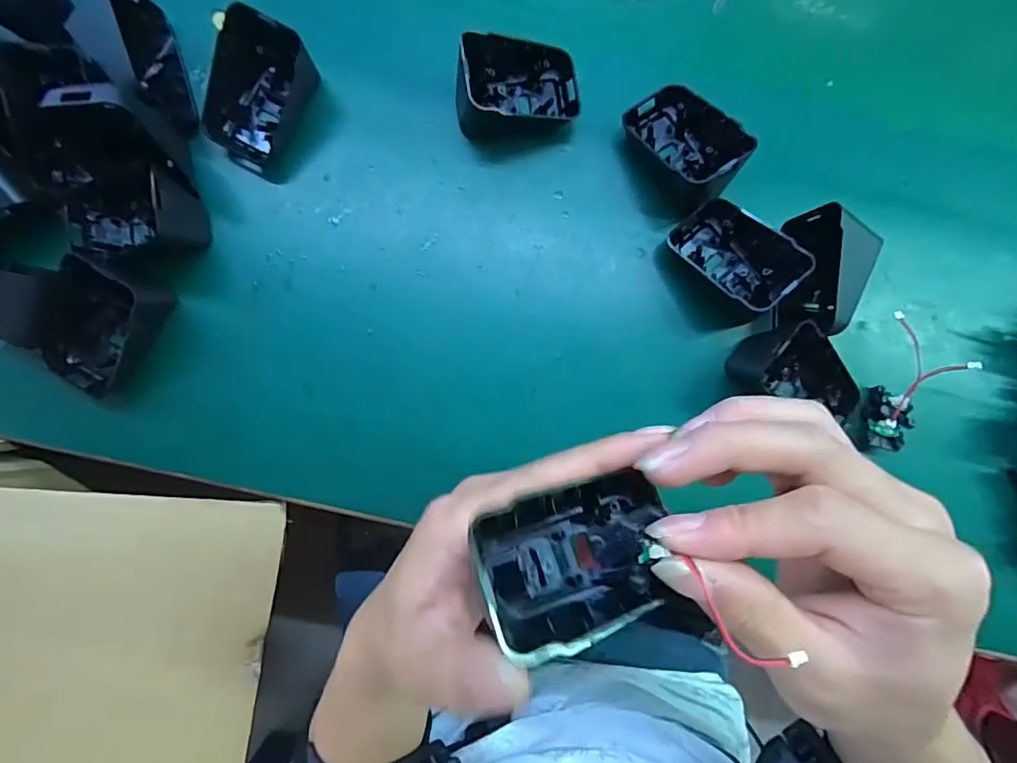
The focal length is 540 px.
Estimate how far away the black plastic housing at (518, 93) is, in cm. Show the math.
Edge pixels: (455, 86), (578, 86)
Real size ≈ 6.8 cm
Size in pixels = 578 − 455 = 123 px
Distance = focal length × real size ÷ size in pixels = 540 × 6.8 ÷ 123 = 29.9 cm
